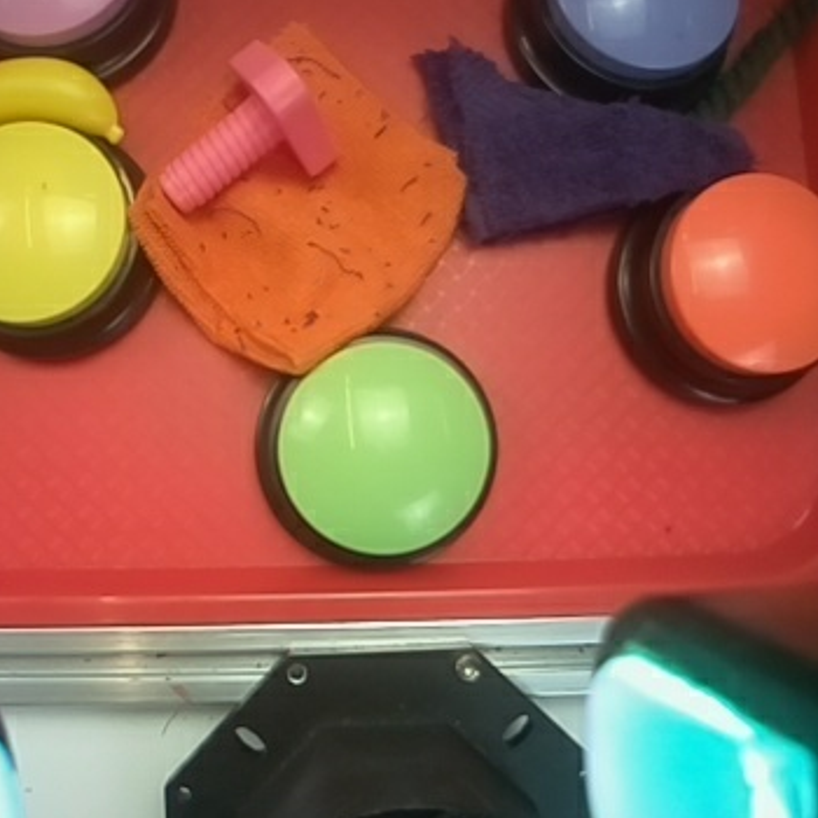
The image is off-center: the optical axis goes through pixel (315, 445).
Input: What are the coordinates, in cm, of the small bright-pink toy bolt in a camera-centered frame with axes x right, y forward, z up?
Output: (-2.2, 25.8, 10.4)
